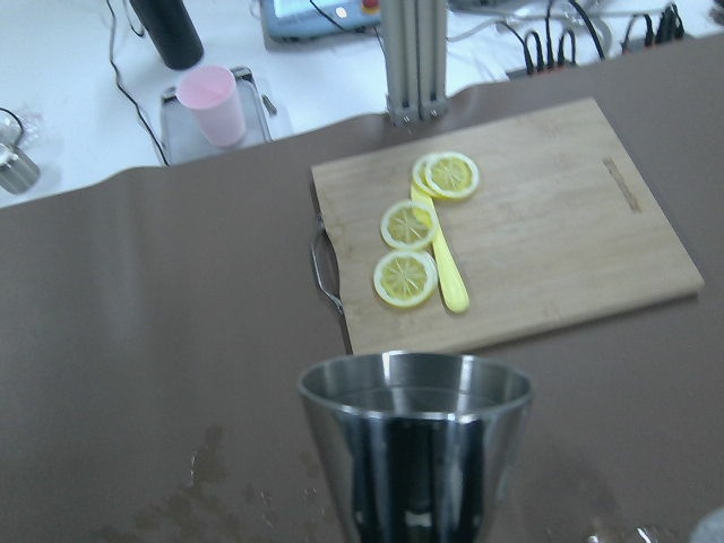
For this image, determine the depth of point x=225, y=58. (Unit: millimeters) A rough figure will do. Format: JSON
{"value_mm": 874}
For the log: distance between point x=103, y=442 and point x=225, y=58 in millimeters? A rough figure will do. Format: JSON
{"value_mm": 646}
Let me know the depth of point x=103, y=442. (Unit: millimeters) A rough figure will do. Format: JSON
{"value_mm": 485}
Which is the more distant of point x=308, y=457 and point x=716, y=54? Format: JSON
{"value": "point x=716, y=54"}
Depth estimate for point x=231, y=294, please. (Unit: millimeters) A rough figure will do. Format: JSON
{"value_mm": 545}
